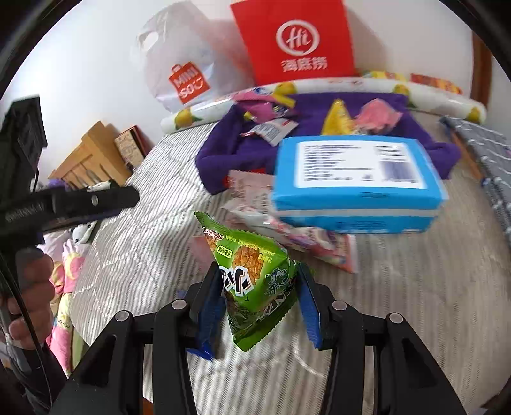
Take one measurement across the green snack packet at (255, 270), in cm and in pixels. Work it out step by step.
Real span: about 3.7 cm
Edge pixels: (222, 281), (292, 259)
Span in pixels = sqrt((292 - 222)^2 + (281 - 259)^2) = 73 px
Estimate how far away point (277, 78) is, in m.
0.36
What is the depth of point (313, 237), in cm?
15.3
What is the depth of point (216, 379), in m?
0.12
